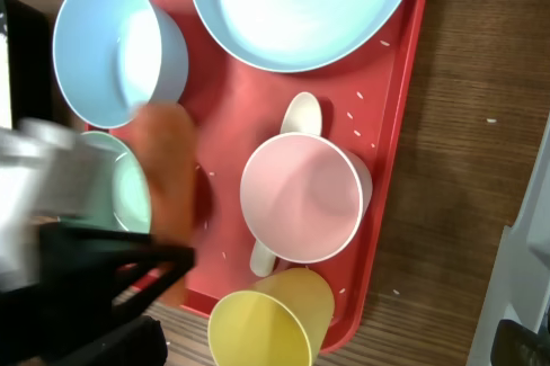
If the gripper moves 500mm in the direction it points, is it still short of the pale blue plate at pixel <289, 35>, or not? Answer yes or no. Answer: no
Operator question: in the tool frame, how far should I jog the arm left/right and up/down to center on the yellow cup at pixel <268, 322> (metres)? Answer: The alignment correction needed for the yellow cup at pixel <268, 322> in gripper coordinates is 0.046m to the left and 0.141m down.
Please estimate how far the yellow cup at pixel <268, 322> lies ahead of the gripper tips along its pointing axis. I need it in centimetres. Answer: About 15.7cm.
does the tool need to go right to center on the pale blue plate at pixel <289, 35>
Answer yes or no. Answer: no
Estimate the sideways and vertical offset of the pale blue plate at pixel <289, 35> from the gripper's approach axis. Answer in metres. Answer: The gripper should go 0.029m to the left and 0.071m up.
